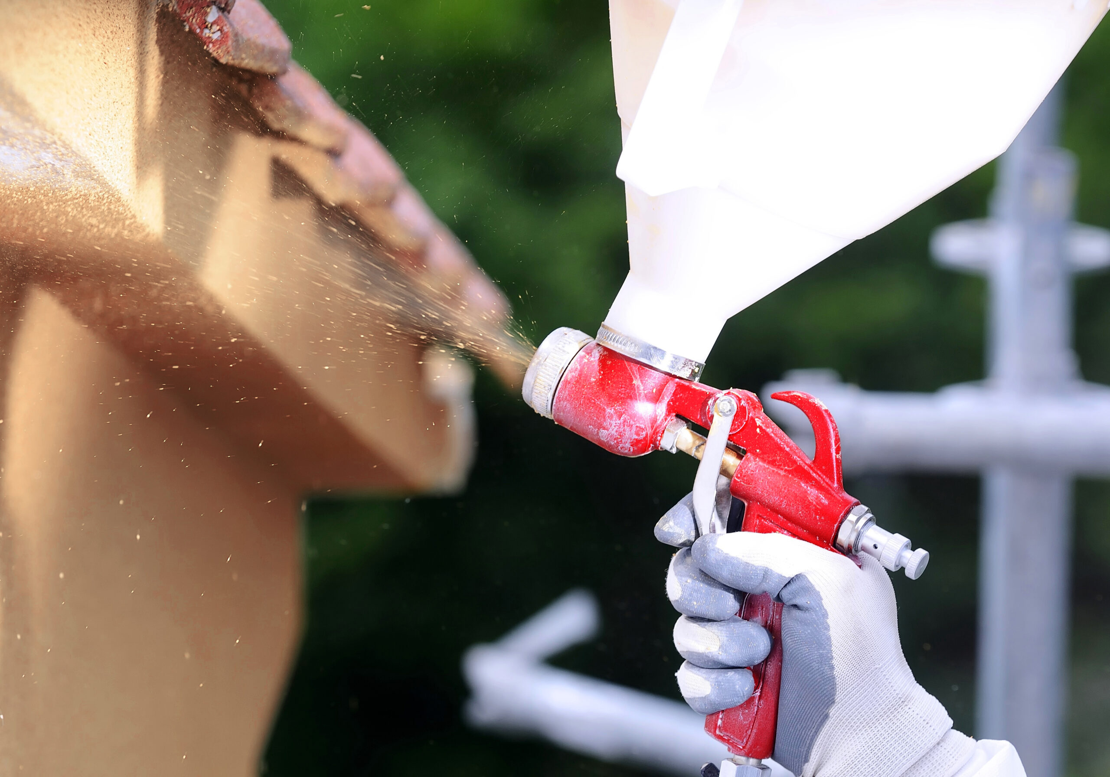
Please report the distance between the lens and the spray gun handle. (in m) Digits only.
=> 0.602
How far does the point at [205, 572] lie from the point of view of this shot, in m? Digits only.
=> 0.742
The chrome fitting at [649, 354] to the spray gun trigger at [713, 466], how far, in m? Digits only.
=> 0.057
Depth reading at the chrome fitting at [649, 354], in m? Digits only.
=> 0.575
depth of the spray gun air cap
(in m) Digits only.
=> 0.587
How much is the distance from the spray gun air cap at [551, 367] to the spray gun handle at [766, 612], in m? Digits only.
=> 0.152
